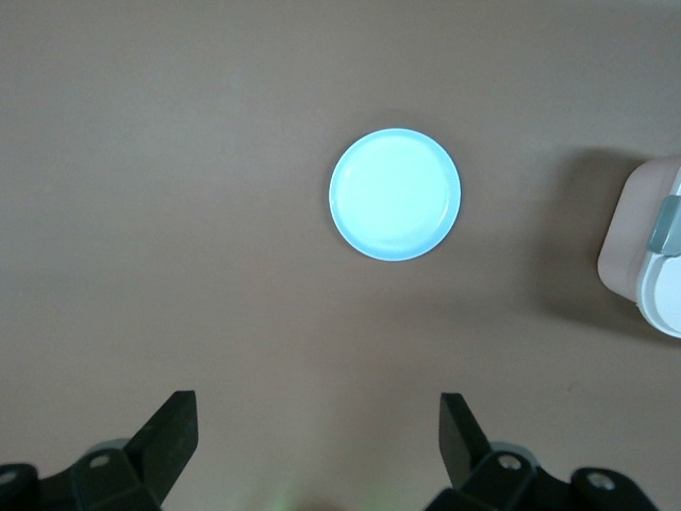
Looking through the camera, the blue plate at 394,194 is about 59.5 cm away.
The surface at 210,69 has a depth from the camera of 58.1 cm.
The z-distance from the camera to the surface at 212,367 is 66.2 cm.
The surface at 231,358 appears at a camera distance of 65.8 cm.
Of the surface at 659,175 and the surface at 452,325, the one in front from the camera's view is the surface at 659,175.
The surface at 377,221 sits 60.4 cm from the camera.
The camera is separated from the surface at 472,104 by 57.9 cm.
